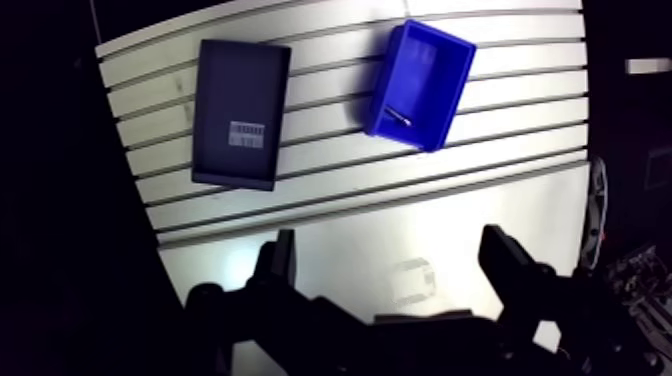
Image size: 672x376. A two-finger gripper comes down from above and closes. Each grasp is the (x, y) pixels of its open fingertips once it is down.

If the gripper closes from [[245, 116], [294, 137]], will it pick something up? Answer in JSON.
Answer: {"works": true}

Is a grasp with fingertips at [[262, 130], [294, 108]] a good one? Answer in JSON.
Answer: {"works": true}

